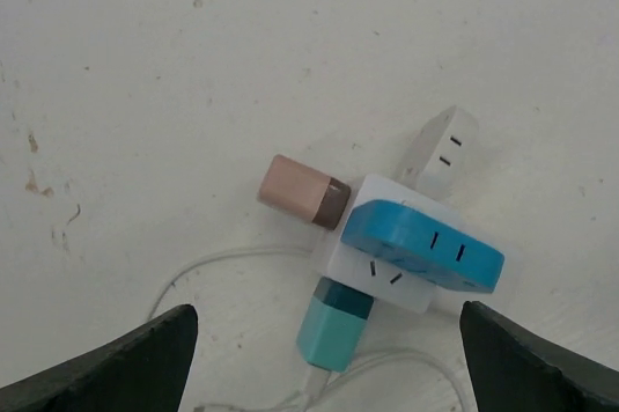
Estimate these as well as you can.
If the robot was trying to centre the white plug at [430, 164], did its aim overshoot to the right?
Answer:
no
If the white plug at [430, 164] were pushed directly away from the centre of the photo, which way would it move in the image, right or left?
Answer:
right
